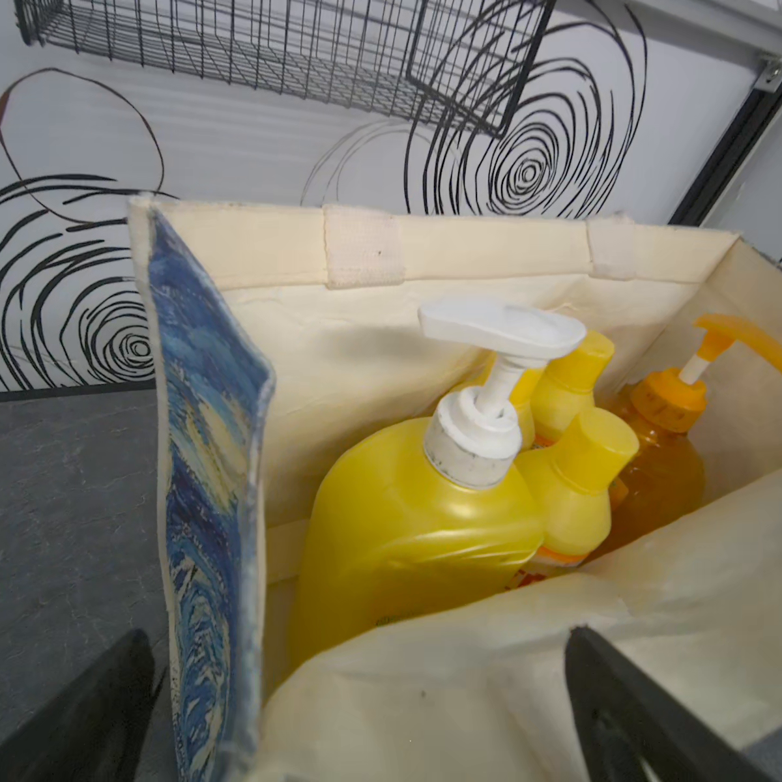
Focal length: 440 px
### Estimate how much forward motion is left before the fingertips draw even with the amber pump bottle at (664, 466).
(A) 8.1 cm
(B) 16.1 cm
B

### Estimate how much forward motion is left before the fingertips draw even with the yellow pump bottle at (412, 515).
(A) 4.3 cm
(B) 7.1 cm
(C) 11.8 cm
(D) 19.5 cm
B

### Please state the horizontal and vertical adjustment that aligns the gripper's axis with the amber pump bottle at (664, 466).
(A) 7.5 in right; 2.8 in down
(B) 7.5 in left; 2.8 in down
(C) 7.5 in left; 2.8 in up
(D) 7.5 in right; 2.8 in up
A

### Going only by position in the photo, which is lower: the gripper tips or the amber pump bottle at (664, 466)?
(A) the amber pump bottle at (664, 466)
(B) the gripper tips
B

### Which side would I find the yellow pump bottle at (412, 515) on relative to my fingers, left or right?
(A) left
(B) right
B

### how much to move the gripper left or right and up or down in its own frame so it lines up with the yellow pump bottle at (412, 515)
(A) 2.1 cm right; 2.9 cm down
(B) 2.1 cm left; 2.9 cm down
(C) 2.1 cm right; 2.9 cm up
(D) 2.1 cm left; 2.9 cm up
A

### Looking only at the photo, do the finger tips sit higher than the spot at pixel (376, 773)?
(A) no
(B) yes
B

